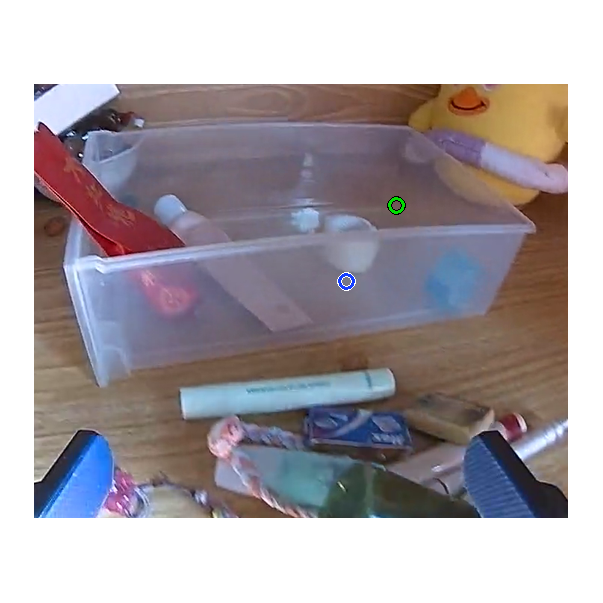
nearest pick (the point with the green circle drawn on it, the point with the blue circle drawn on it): The point with the blue circle drawn on it.
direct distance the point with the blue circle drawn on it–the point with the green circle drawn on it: 189 millimetres.
